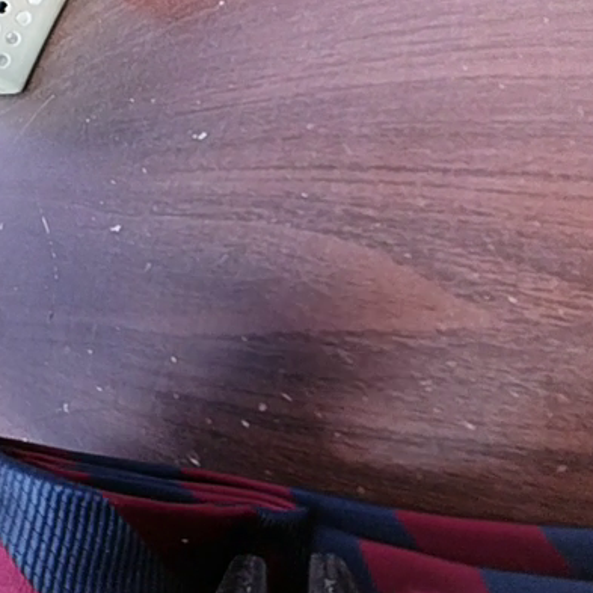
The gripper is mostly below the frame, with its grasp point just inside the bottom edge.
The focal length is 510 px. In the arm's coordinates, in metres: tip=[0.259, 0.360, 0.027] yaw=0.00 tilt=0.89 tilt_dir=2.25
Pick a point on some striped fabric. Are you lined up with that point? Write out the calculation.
Striped fabric: pixel (88, 560)
Where the gripper would land, going straight down: (286, 577)
Gap right in the image: about -0.008 m
Gap up in the image: about 0.009 m
Image right, in the arm's axes = (cos(yaw), sin(yaw)) = (cos(0.00), sin(0.00)) = (1.000, 0.000)
Image up, in the arm's axes = (-sin(yaw), cos(yaw)) = (0.000, 1.000)
Move = gap right * image right + gap up * image up = -0.008 * (1.000, 0.000) + 0.009 * (0.000, 1.000) = (-0.008, 0.009) m
Target = tip + move = (0.259, 0.360) + (-0.008, 0.009) = (0.251, 0.369) m
Length of the move = sqrt((-0.008)^2 + 0.009^2) = 0.012 m
Lined up (within 0.02 m)? 0.012 < 0.02, so yes
